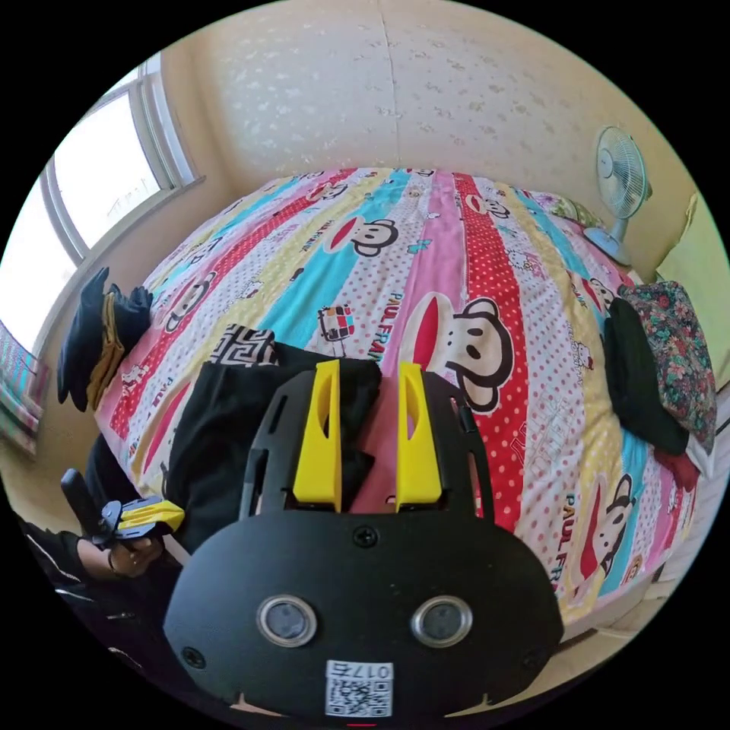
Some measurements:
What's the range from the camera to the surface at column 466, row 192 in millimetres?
609
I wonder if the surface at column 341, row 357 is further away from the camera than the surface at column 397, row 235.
no
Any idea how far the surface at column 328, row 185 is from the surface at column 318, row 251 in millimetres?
629
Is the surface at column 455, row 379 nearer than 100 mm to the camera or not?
no
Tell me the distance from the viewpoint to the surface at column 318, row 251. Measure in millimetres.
419
